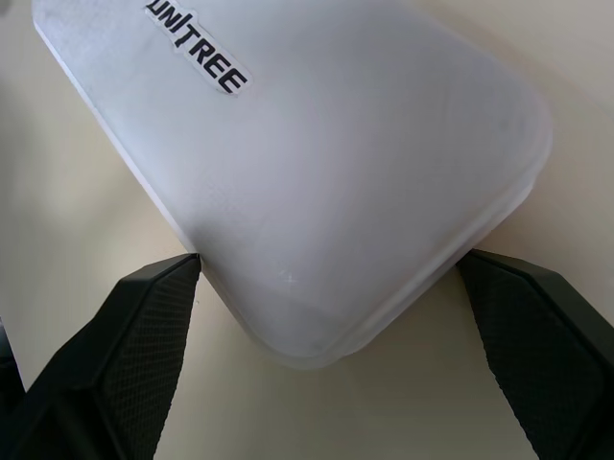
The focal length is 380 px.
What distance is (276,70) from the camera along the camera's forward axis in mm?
104

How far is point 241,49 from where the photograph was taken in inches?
4.34

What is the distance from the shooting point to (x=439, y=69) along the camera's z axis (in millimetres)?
88

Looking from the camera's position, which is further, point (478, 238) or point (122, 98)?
point (122, 98)

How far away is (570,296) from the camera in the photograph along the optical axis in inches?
2.63

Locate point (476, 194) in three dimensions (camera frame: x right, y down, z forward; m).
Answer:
(0.037, -0.008, 0.080)

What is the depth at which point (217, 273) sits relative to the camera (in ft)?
0.326

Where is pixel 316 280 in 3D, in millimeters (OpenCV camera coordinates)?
(3, 12, 88)

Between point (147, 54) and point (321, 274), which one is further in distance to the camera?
point (147, 54)

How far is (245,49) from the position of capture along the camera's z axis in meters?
0.110

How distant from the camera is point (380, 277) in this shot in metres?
0.083

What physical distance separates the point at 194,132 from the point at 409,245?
68 mm

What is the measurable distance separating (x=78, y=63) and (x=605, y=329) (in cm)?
16.9

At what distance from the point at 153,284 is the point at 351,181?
4.9cm

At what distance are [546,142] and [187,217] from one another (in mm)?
90

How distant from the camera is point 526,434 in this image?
0.240ft

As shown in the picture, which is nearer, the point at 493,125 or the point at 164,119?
the point at 493,125

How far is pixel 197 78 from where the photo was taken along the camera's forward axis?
0.113 metres

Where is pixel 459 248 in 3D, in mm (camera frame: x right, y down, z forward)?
(34, 4, 81)

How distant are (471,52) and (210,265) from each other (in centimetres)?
8.3

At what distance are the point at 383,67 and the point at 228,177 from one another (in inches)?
1.91
